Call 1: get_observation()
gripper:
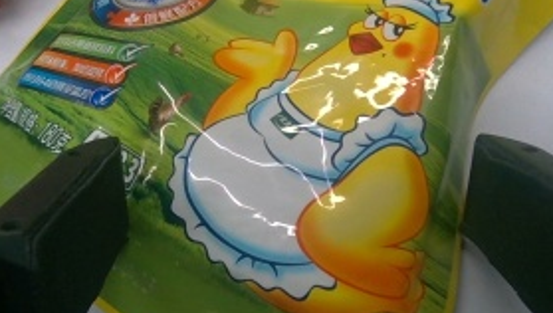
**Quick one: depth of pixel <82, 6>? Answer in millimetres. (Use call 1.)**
128 mm

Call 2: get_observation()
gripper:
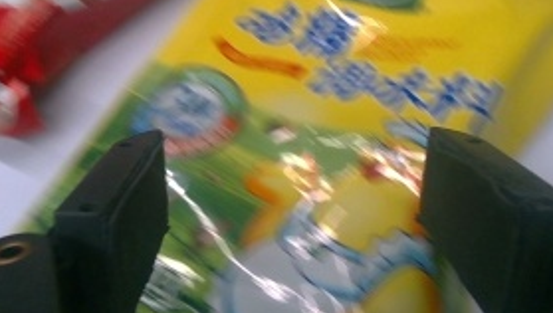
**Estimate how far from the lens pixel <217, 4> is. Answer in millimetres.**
180 mm

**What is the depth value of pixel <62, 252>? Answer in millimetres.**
66 mm

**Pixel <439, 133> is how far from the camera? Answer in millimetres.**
91 mm

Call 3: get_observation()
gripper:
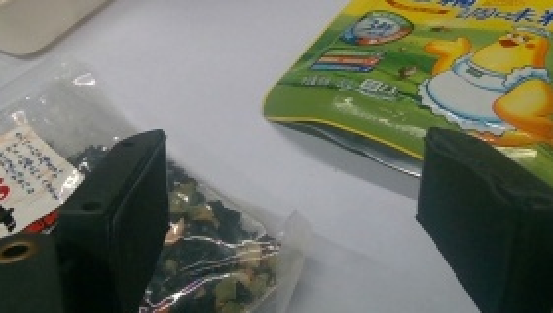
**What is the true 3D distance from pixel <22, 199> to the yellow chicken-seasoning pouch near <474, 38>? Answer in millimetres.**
230 mm

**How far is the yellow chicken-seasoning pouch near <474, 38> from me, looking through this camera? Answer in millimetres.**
217 mm

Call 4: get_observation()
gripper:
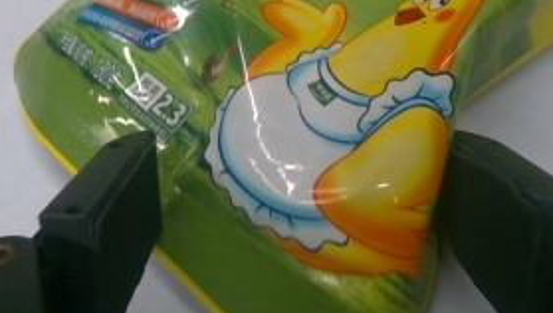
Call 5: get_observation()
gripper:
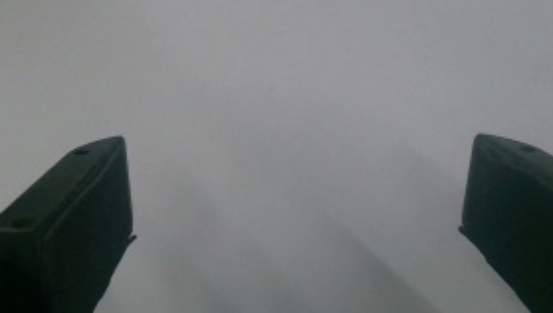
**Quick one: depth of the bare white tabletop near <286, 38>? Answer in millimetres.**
180 mm

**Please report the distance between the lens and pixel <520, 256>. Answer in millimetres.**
82 mm

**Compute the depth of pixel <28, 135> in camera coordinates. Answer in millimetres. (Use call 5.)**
159 mm

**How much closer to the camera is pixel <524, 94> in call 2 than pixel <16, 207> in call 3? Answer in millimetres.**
50 mm

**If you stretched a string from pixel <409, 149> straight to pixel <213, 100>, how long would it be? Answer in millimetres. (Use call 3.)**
126 mm

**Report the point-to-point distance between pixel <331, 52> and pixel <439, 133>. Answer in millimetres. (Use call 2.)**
71 mm

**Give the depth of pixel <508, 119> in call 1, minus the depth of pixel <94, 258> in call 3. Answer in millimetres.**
47 mm

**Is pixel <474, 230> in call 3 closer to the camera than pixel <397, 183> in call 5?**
yep

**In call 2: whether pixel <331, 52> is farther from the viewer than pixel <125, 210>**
yep

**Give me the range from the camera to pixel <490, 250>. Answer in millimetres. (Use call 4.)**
75 mm

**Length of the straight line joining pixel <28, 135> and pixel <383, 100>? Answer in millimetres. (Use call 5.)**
134 mm

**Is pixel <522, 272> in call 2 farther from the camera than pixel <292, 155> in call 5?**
nope

